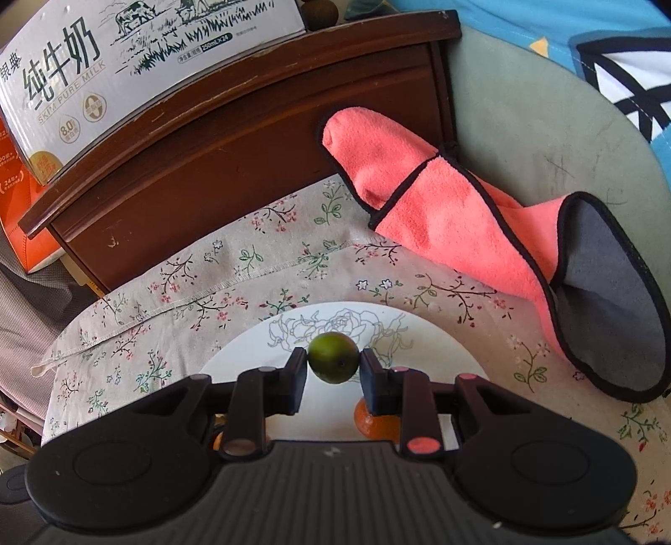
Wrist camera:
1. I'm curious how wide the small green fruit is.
24 millimetres.
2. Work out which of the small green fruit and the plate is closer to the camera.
The small green fruit.
